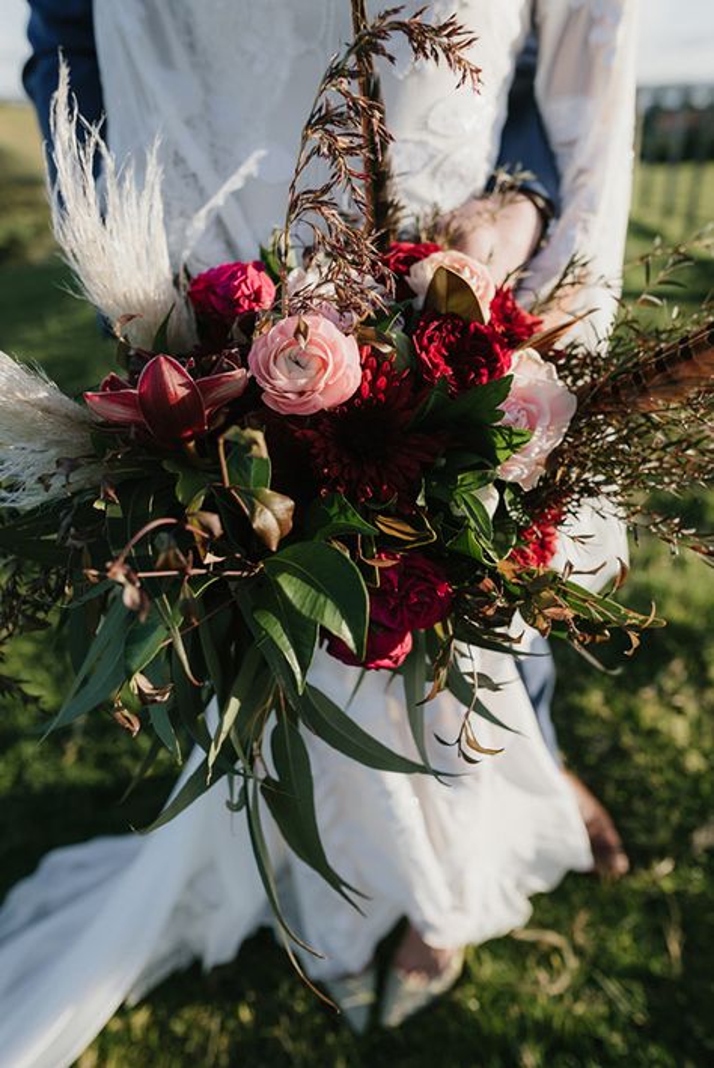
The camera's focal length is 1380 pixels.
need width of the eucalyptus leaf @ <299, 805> Approximately 3.0 cm
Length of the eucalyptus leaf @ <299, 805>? Approximately 14.0 cm
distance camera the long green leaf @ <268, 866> Approximately 91.8 cm
